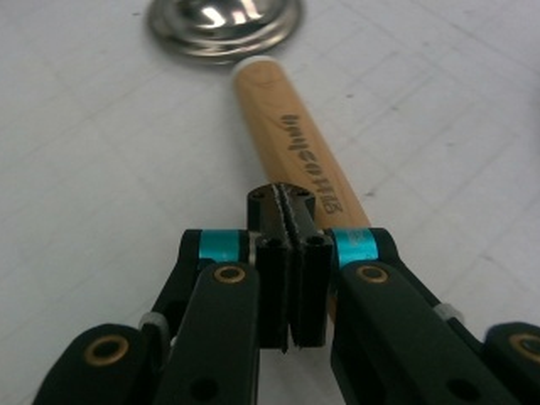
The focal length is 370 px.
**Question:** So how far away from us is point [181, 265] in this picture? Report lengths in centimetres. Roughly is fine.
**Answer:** 8cm

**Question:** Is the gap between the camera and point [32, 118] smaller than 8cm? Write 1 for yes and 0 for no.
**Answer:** 0

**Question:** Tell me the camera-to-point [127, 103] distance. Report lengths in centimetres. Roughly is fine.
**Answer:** 15cm

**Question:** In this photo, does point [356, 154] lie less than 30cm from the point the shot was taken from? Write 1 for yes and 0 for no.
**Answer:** 1

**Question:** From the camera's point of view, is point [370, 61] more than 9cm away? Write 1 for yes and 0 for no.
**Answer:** 1

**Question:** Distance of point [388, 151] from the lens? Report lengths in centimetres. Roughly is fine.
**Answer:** 14cm

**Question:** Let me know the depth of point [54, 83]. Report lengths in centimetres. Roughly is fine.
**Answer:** 15cm

